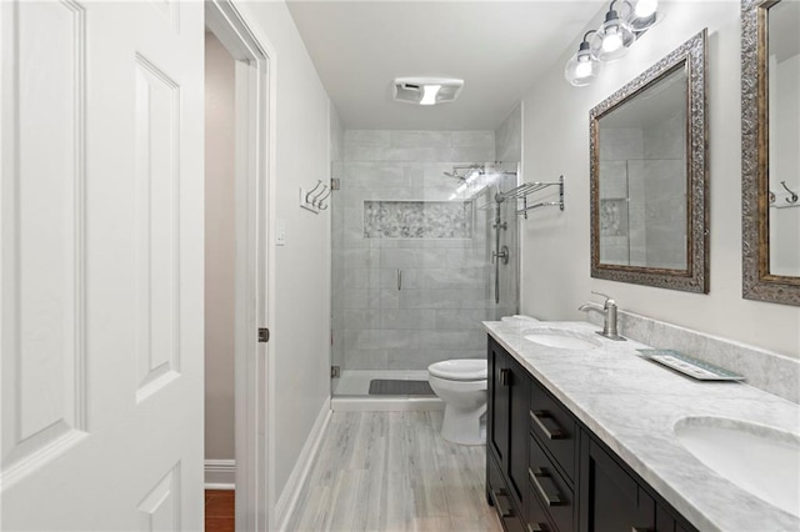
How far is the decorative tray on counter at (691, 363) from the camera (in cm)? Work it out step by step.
Endpoints: (641, 349), (731, 381)
Real size ≈ 28.4 cm
Size in the image = √((731 − 641)² + (381 − 349)²) = 96 px
Focal length ≈ 410 px
Distance = focal length × real size ÷ size in the image = 410 × 28.4 ÷ 96 = 121.3 cm
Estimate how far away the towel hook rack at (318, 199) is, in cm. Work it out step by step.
Endpoints: (318, 180), (317, 214)
Real size ≈ 21.7 cm
Size in the image = √((318 − 317)² + (214 − 180)²) = 34 px
Distance = focal length × real size ÷ size in the image = 410 × 21.7 ÷ 34 = 261.7 cm
